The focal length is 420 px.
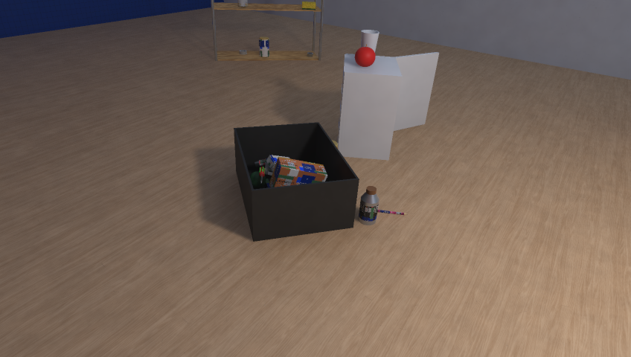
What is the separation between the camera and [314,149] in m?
1.538

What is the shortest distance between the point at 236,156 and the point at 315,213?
16.01 inches

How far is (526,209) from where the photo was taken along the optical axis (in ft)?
4.549

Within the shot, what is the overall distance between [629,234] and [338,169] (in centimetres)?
92.3

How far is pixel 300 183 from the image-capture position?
4.249 ft

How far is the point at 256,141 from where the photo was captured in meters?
1.455

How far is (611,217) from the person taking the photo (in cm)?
137.1

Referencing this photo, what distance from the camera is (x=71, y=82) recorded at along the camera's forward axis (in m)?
2.202

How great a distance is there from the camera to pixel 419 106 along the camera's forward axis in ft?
6.167

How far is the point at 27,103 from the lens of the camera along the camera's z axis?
6.345ft

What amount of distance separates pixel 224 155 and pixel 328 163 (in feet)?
1.442

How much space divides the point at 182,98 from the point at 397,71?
3.667 ft

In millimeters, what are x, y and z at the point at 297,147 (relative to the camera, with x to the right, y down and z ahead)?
(-66, -112, 1513)

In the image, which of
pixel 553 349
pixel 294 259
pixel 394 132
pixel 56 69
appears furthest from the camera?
pixel 56 69

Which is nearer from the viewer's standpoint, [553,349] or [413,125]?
[553,349]

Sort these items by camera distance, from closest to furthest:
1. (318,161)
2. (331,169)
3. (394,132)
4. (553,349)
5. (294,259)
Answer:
(553,349)
(294,259)
(331,169)
(318,161)
(394,132)

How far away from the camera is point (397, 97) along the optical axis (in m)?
1.502

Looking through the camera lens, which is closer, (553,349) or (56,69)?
(553,349)

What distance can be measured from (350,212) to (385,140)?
18.66 inches

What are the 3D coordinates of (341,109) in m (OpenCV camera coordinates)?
(0.095, -0.255, 1.550)

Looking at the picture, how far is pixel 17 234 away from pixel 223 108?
104.8 cm

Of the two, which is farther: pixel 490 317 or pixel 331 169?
pixel 331 169

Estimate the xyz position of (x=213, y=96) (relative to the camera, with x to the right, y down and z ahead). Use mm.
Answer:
(-522, -419, 2131)
